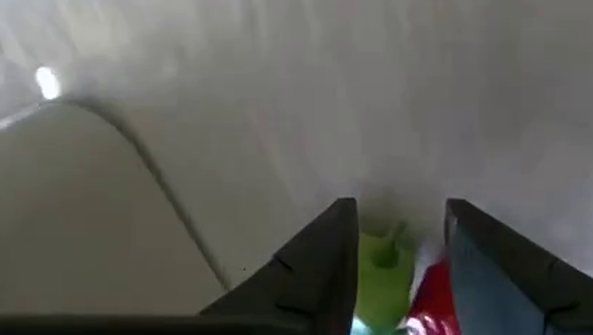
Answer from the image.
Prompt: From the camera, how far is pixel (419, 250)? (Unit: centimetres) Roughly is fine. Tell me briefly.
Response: Seen from the camera, pixel (419, 250) lies at a depth of 14 cm.

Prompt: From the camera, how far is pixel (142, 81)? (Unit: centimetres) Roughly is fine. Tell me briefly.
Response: Pixel (142, 81) lies at roughly 14 cm from the camera.

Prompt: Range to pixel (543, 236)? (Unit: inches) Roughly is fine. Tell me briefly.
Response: The camera sees pixel (543, 236) at a depth of 5 in.

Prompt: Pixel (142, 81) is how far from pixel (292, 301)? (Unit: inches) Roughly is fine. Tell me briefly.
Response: A straight line from pixel (292, 301) to pixel (142, 81) would be 4 in long.

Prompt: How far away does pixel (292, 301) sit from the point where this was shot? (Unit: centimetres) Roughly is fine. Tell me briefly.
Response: Measured from the camera, pixel (292, 301) is 6 cm away.

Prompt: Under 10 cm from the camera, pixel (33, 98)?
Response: no

